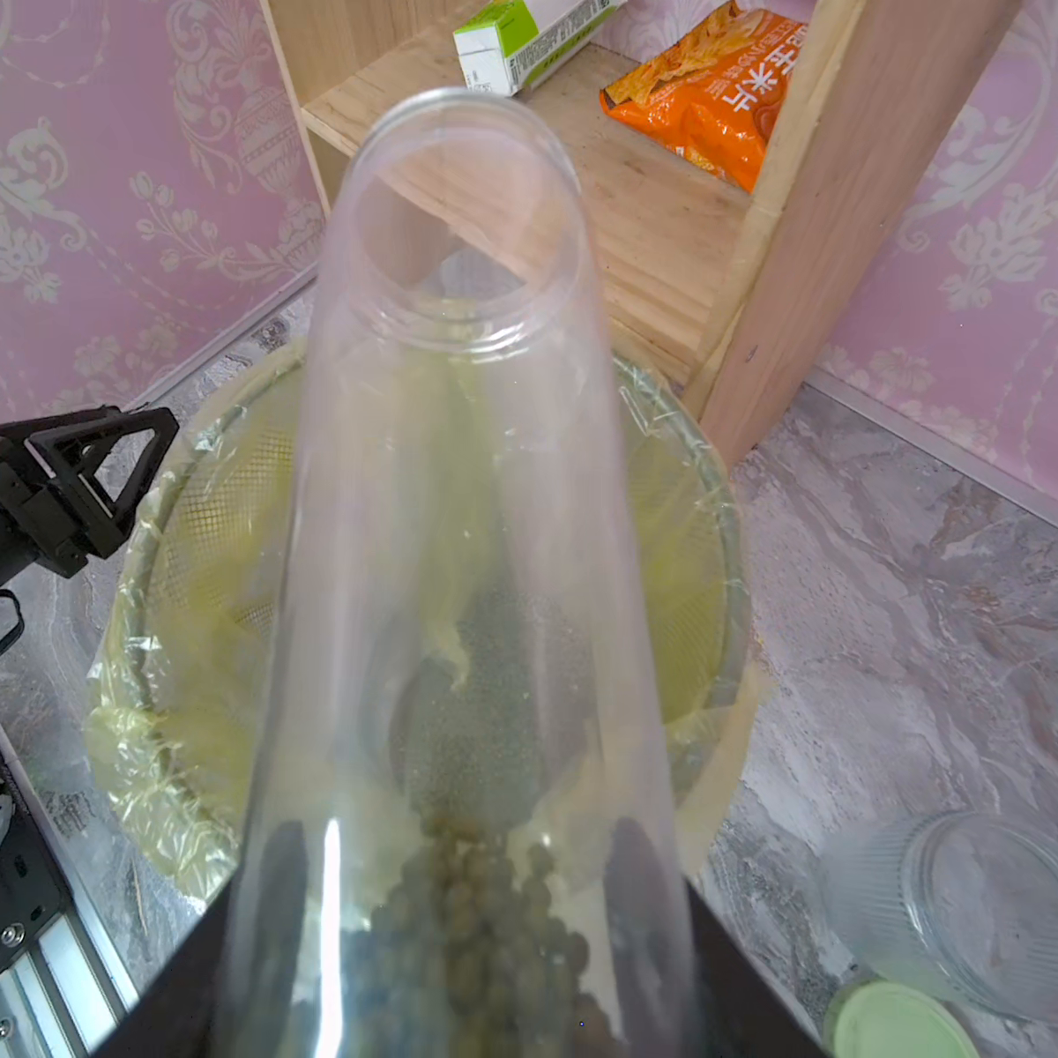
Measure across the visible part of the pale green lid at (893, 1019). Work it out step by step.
Actual size ≈ 7.4 cm
Opposite edges: (827, 1019), (956, 1019)
Size in the image = 956 − 827 = 129 px
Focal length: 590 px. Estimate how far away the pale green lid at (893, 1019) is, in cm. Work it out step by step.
Depth = focal length × actual size / size in the image = 590 × 7.4 / 129 = 33.8 cm
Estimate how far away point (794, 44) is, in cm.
34.6
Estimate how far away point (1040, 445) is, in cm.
48.3
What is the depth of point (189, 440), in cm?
25.5
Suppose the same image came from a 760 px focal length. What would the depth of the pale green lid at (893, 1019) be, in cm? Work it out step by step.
Depth = focal length × actual size / size in the image = 760 × 7.4 / 129 = 43.6 cm
